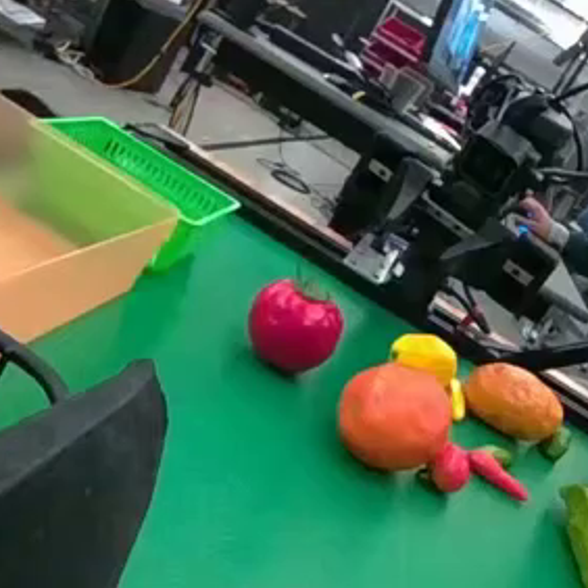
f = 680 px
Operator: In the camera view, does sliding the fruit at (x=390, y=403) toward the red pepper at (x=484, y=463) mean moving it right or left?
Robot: right
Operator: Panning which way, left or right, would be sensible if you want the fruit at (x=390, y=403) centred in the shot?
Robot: right
